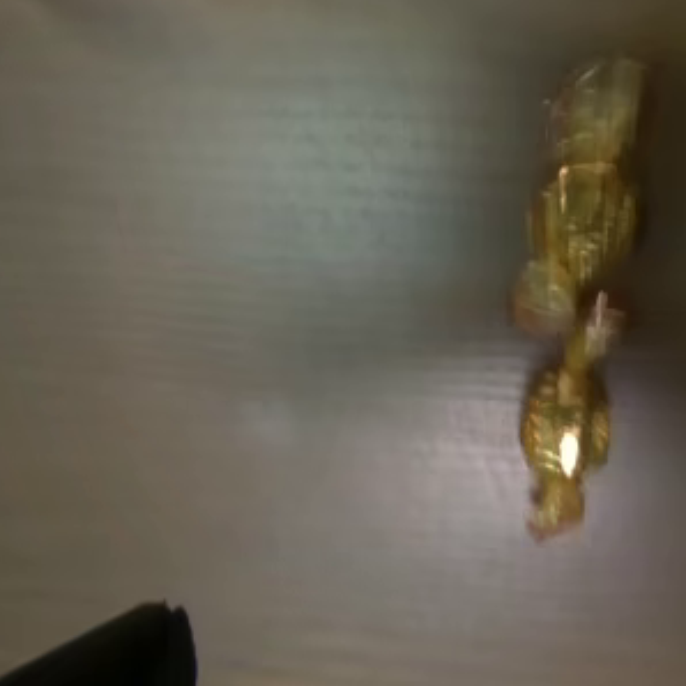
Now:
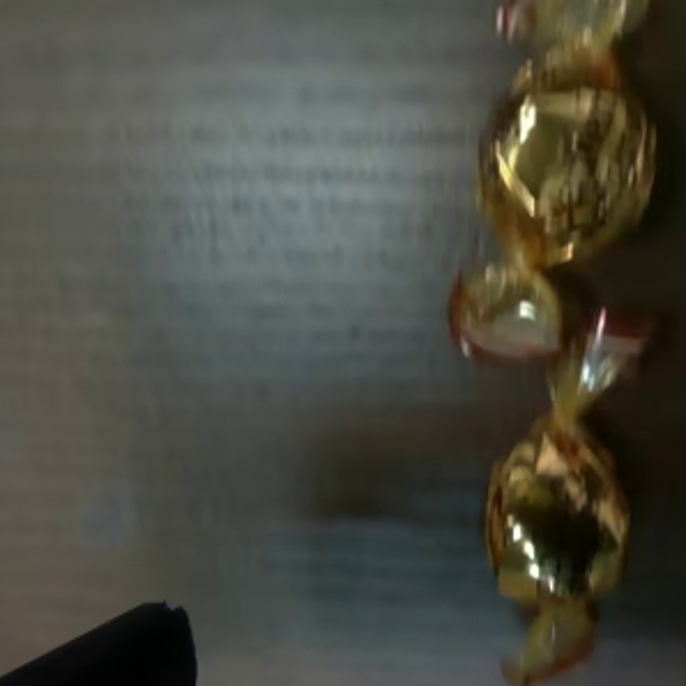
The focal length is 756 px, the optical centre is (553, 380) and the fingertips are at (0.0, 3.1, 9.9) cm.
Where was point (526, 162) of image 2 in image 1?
[559, 225]
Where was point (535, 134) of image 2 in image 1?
[565, 209]
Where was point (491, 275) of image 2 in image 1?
[533, 265]
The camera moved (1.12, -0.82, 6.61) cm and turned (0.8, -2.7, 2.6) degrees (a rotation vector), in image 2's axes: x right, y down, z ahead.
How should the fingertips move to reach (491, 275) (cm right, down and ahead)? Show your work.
Same point in image 1: (533, 265)
Lens distortion: small
Corrected for the turn = (533, 265) rotated by (-0.8, 2.7, -2.6) degrees = (564, 276)
Parallax in x = 564 - 491 = 73 px
Pixels from centre = 564 - 553 = 11 px
Depth = (focal length * move right - pixels from centre * move ahead) / parallax = (756 * 1.12 - 11 * 6.61) / 73 = (846.72 - 72.71) / 73 = 774.01 / 73 = 10.6 cm
Right of the camera = (x - centre x) * depth / focal length = (491 - 553) * 10.6 / 756 = -0.9 cm
Down from the camera = (y - centre y) * depth / focal length = (275 - 380) * 10.6 / 756 = -1.5 cm
From the fingertips = (right, down, depth) - fingertips = (-0.9, -1.5, 10.6) - (0.0, 3.1, 9.9) = (-0.9, -4.6, 0.7) cm
Is that point where the fingertips would close? no
